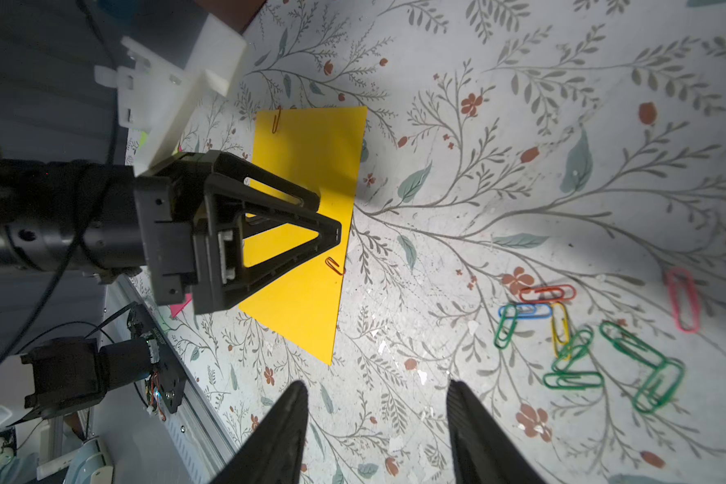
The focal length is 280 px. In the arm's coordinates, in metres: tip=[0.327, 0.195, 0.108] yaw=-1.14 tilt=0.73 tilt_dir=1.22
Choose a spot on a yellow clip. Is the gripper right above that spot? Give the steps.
Yellow clip: pixel (560, 343)
Going straight down, the gripper lands at: (463, 328)
Offset right in the image ≈ 0.053 m
Offset up in the image ≈ 0.000 m
Image right, in the arm's axes = (cos(yaw), sin(yaw)) = (cos(-1.14), sin(-1.14)) = (0.418, -0.909)
Image up, in the arm's axes = (-sin(yaw), cos(yaw)) = (0.909, 0.418)
Move = offset right × image right + offset up × image up = 0.053 × (0.418, -0.909) + 0.000 × (0.909, 0.418) = (0.022, -0.048) m
Goal = tip + move = (0.327, 0.195) + (0.022, -0.048) = (0.349, 0.147) m
Distance to move = √(0.022² + (-0.048)²) = 0.053 m
Lined up (within 0.02 m)? 0.053 ≥ 0.02, so no
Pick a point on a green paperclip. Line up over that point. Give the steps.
Green paperclip: pixel (658, 399)
Going straight down, the gripper lands at: (463, 328)
Offset right in the image ≈ 0.092 m
Offset up in the image ≈ -0.018 m
Image right, in the arm's axes = (cos(yaw), sin(yaw)) = (cos(-1.14), sin(-1.14)) = (0.418, -0.909)
Image up, in the arm's axes = (-sin(yaw), cos(yaw)) = (0.909, 0.418)
Move = offset right × image right + offset up × image up = 0.092 × (0.418, -0.909) + (-0.018) × (0.909, 0.418) = (0.022, -0.091) m
Goal = tip + move = (0.327, 0.195) + (0.022, -0.091) = (0.349, 0.104) m
Distance to move = √(0.022² + (-0.091)²) = 0.094 m
Lined up before the move (within 0.02 m)? 0.094 ≥ 0.02, so no
